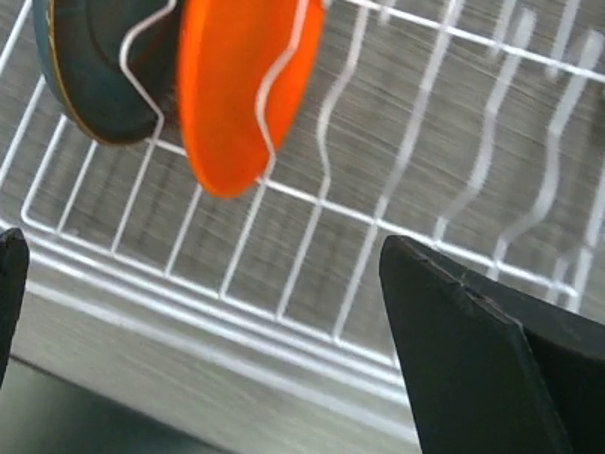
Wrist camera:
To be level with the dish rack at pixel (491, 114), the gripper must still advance 6 inches.
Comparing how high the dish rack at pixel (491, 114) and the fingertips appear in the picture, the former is higher.
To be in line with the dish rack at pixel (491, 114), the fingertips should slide 6 inches to the right.
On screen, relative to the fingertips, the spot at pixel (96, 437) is lower.
